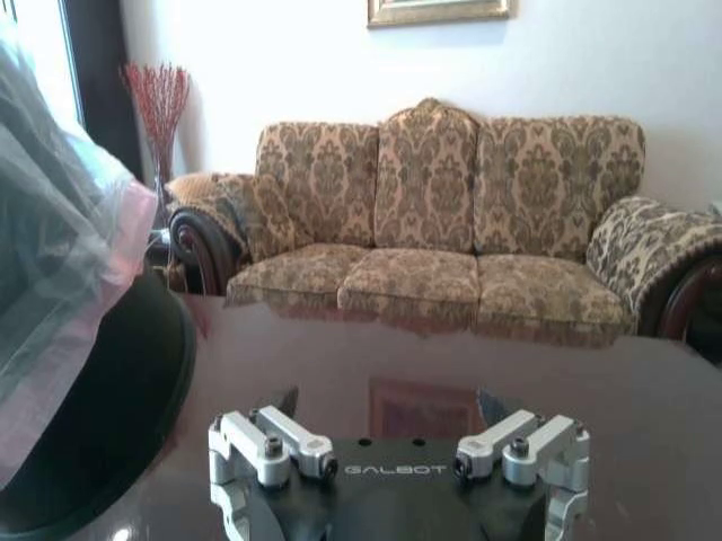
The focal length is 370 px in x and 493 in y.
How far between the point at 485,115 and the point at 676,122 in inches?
36.90

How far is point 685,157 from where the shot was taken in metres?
1.881

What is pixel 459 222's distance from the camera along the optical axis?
6.294 ft

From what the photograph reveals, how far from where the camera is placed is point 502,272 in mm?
1566

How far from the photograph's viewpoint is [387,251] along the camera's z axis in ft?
6.226

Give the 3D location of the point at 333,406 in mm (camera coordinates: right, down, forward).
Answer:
(-58, 189, 710)

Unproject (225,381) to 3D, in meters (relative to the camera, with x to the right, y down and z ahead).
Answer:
(-0.298, 0.171, 0.790)

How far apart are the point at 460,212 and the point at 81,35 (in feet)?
8.181

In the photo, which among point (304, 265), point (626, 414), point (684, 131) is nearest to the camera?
point (626, 414)

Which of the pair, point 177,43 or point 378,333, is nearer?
point 378,333

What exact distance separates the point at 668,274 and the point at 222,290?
1.733 m

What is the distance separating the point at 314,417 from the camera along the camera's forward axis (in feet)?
2.221

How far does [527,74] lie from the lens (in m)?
2.017

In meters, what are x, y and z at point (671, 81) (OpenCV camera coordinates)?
(1.559, -0.734, 1.845)

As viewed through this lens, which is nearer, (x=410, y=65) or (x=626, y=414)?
(x=626, y=414)

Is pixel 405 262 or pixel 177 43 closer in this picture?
pixel 405 262

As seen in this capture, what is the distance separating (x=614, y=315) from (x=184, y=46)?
277.4 centimetres

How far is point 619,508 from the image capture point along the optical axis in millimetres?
496

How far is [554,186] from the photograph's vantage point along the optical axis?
1766 millimetres

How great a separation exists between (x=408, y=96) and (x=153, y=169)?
1.946m

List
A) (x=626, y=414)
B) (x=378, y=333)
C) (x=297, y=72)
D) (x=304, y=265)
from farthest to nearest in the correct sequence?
(x=297, y=72), (x=304, y=265), (x=378, y=333), (x=626, y=414)

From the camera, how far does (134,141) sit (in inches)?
106.95

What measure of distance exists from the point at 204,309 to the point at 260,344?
321 mm
